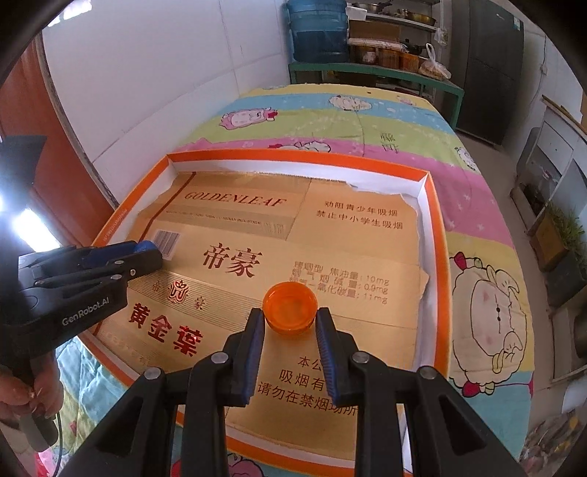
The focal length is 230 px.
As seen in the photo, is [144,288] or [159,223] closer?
[144,288]

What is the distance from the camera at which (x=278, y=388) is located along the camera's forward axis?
11.7cm

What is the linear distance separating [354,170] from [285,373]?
0.586ft

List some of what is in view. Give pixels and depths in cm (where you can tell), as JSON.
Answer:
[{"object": "orange cap", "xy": [289, 306], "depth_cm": 12.3}, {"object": "water jug", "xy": [317, 29]}, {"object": "desk", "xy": [330, 121], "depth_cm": 30.6}]

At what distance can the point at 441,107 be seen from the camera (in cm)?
146.1

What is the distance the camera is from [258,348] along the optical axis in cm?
9.4

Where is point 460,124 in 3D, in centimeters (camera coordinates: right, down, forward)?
(145.1, -113.7, 127.6)

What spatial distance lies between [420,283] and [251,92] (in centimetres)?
61.4

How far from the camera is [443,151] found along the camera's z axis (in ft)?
0.819

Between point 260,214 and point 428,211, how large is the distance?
145 millimetres

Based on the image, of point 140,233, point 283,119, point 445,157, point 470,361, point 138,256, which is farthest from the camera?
point 283,119

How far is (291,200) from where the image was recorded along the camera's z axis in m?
0.200

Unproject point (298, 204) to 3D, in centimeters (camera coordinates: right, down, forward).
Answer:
(0.5, -4.6, 19.7)

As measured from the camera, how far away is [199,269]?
0.541 ft

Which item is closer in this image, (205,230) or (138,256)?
(138,256)

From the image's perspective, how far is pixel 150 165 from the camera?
30.5cm

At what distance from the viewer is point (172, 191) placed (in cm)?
23.6

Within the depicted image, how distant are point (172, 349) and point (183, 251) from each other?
0.082 metres
